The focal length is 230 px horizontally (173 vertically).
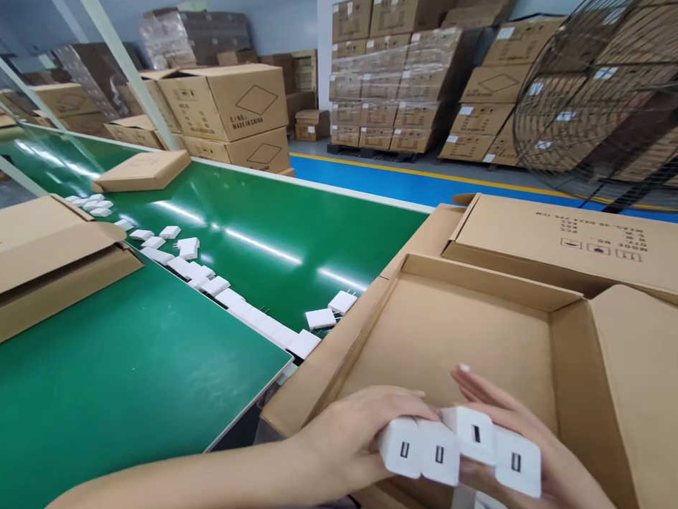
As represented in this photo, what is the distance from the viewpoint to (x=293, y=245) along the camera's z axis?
1.421 metres

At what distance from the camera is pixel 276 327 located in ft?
1.216

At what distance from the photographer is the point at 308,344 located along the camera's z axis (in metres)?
0.354

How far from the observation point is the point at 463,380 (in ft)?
0.743

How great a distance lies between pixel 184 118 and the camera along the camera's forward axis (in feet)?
3.019

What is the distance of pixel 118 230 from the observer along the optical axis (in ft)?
1.159

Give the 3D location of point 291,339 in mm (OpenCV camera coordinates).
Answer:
(-77, 181, 358)

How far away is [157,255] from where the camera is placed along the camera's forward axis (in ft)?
1.620

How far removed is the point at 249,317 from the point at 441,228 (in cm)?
51.2

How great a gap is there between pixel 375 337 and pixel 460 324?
0.460ft

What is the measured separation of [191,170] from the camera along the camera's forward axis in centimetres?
109.4

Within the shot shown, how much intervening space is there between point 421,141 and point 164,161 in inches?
89.04

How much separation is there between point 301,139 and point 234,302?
3682 mm

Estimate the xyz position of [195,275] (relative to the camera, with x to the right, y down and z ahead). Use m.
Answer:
(-0.314, 0.061, 0.452)

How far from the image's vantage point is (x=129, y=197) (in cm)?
85.5

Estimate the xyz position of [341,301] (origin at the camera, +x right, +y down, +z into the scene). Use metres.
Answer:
(0.002, 0.113, 0.423)
